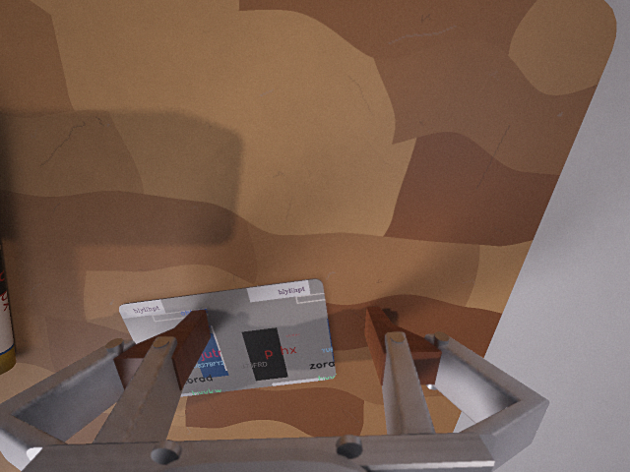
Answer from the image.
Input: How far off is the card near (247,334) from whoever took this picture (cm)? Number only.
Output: 10.3
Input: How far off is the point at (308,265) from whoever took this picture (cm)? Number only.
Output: 9.4
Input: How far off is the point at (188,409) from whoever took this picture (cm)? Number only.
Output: 11.8
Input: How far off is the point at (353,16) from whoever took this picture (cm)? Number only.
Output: 6.9
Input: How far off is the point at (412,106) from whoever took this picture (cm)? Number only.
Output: 7.6
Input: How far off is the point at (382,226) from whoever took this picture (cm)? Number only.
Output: 8.9
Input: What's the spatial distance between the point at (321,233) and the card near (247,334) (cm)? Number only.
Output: 5.6
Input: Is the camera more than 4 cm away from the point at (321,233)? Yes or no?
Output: yes
